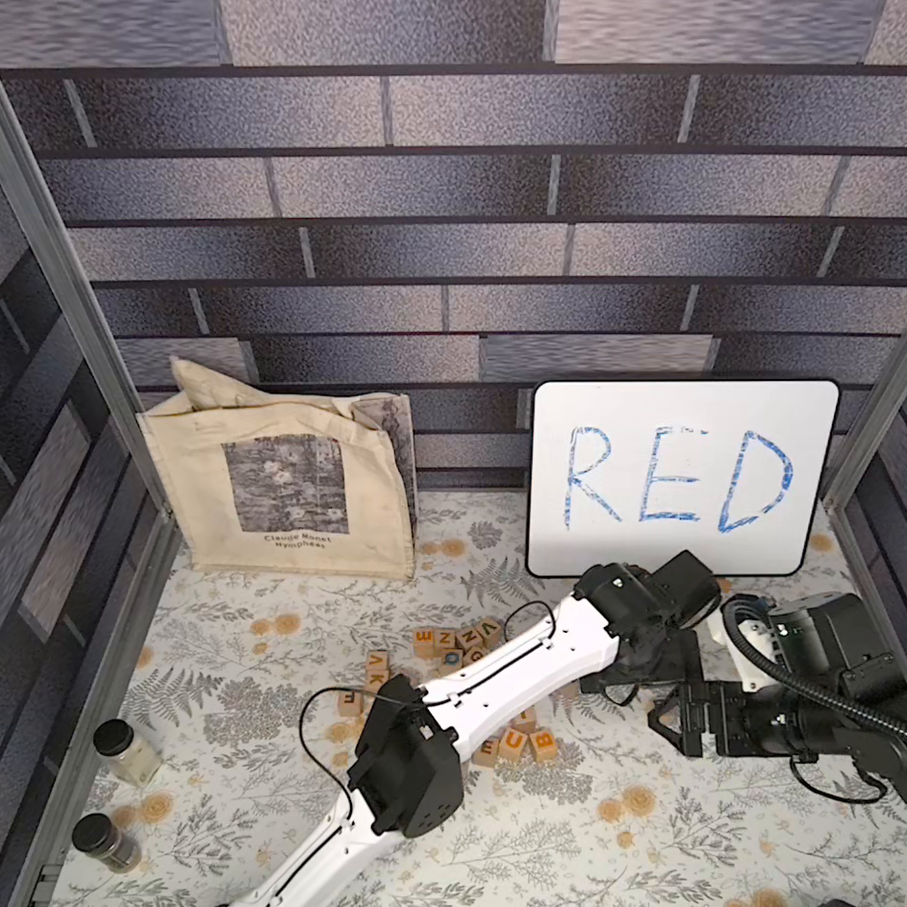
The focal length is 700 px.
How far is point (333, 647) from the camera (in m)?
1.040
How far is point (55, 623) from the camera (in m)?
0.945
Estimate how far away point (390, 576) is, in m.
1.115
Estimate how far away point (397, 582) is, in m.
1.112
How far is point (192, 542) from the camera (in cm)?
109.5
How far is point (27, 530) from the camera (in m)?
0.881
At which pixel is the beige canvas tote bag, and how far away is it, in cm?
(251, 477), 100.8 cm
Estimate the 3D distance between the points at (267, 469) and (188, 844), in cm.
50.1
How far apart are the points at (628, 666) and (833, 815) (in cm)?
38.3
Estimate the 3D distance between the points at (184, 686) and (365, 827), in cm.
50.2
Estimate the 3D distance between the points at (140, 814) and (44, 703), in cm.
20.3
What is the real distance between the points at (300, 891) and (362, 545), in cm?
55.8
